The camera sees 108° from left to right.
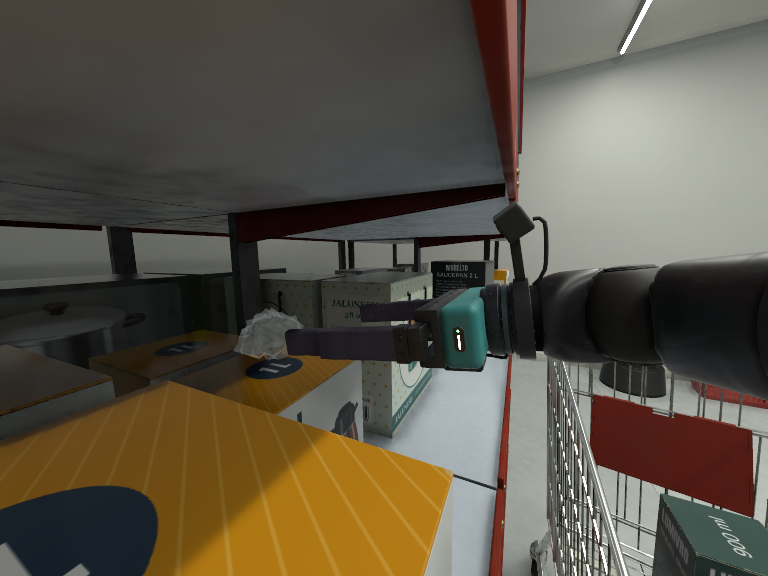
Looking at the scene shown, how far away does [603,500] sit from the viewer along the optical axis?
30.2 cm

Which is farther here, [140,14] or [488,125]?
[488,125]

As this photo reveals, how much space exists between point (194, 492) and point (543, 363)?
10.782 feet

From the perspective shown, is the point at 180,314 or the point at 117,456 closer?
the point at 117,456

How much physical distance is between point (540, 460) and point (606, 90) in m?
2.993

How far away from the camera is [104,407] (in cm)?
14.3

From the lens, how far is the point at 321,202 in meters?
0.444

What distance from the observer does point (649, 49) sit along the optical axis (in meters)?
2.274

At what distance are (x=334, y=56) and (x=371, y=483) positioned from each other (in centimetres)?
16.3

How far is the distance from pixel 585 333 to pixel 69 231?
6.692 feet

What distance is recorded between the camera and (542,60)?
7.860 feet

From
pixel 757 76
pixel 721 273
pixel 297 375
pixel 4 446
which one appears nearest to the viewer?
pixel 4 446

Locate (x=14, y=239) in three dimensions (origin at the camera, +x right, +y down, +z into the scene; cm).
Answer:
(-158.7, -20.8, 120.1)

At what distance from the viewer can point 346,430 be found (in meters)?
0.340

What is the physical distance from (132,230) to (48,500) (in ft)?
3.124

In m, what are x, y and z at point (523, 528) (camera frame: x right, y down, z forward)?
(0.575, 0.992, 1.153)

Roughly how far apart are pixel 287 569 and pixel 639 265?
25.6 cm

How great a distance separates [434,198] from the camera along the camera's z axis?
36.9 centimetres

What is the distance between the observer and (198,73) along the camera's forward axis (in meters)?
0.125

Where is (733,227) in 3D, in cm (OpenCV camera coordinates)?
(273.8, -47.4, 219.1)

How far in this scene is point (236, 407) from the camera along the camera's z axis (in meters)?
0.141

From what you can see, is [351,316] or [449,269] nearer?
[351,316]

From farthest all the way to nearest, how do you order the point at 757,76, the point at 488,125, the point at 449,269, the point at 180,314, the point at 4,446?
the point at 757,76
the point at 449,269
the point at 180,314
the point at 488,125
the point at 4,446
